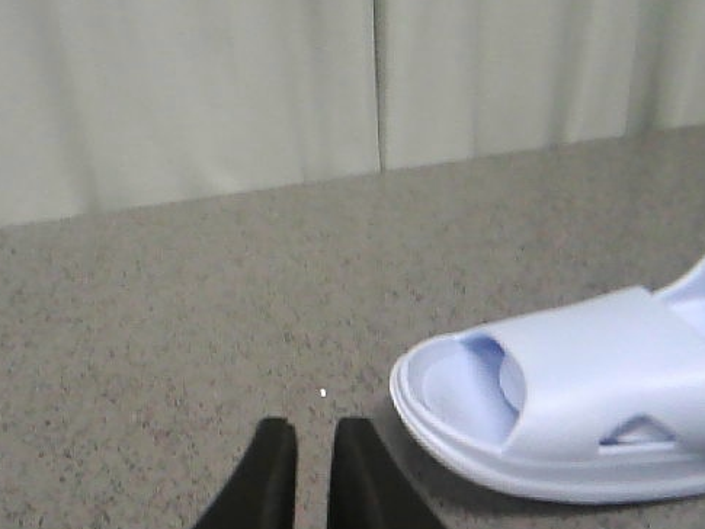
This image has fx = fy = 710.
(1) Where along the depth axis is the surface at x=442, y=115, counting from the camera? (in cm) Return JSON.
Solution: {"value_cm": 65.1}
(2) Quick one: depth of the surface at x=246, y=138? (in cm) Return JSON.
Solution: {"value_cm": 59.6}
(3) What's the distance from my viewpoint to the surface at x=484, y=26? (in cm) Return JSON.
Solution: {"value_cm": 63.1}
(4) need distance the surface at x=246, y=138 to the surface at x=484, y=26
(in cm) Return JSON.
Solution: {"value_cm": 22.9}
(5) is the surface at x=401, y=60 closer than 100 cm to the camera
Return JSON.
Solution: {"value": true}
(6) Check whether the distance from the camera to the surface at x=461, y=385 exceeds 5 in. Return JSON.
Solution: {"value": true}
